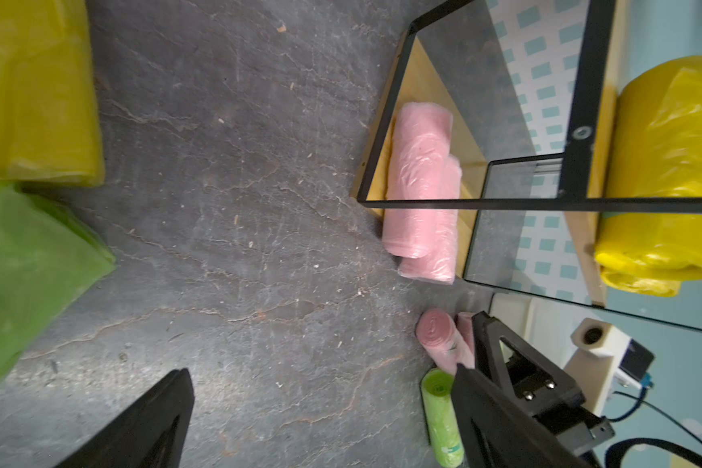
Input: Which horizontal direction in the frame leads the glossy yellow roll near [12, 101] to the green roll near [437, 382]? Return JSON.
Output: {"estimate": "right"}
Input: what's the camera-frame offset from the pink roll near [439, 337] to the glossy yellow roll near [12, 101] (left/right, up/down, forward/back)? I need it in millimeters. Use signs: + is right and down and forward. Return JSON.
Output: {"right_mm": -272, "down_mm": -172, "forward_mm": -259}
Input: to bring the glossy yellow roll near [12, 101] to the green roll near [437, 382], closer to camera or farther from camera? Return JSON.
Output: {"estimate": "farther"}
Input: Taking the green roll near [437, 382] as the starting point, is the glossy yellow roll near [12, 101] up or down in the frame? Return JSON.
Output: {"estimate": "up"}
